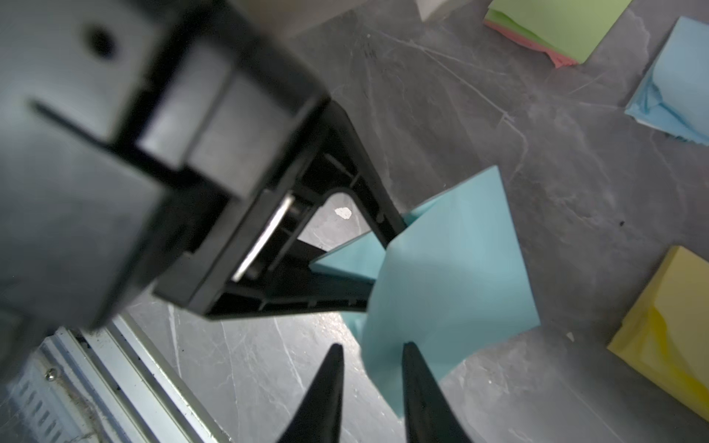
measured fingertip distance to the pale green page seen at 572,23 (cm)	24
